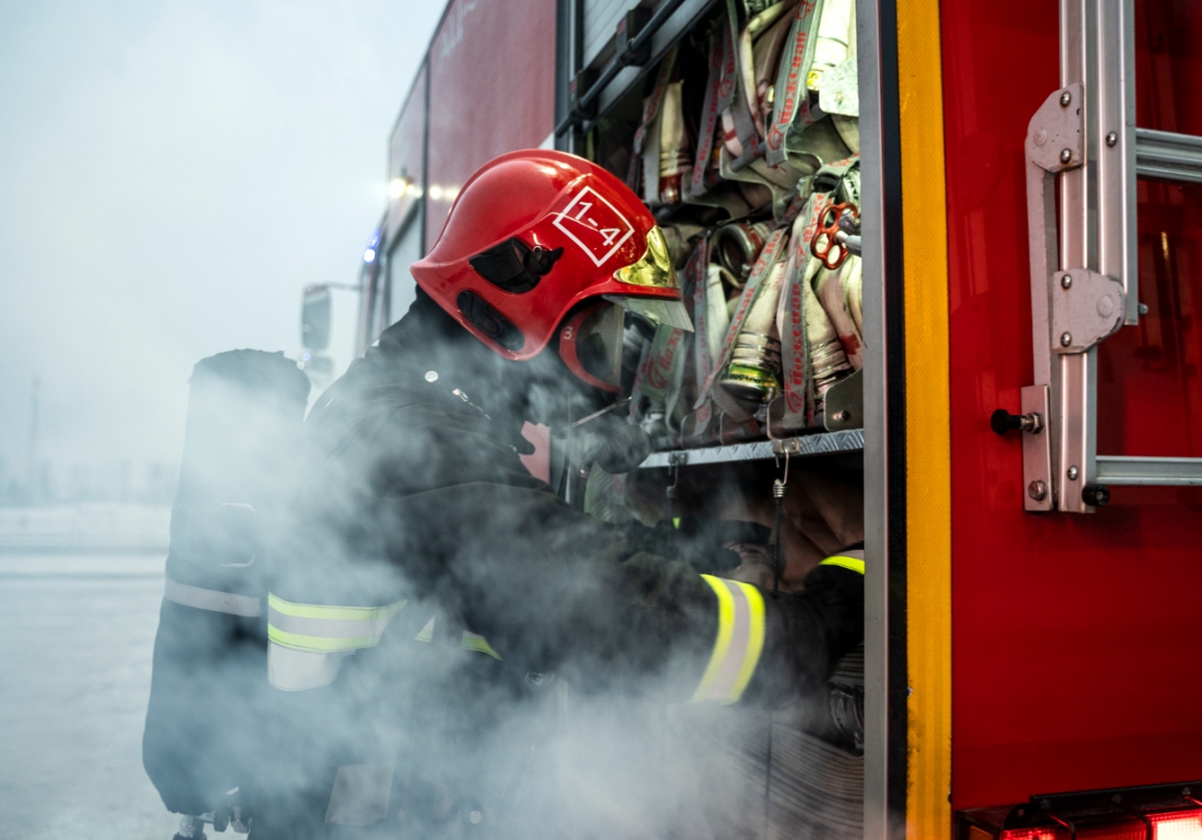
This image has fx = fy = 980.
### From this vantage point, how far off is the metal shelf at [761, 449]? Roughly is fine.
approximately 135 cm

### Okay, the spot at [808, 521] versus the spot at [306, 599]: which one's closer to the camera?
the spot at [306, 599]

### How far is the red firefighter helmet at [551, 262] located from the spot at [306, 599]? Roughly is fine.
approximately 51 cm

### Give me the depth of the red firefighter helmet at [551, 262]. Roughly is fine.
approximately 126 cm

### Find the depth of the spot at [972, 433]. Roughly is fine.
approximately 81 cm

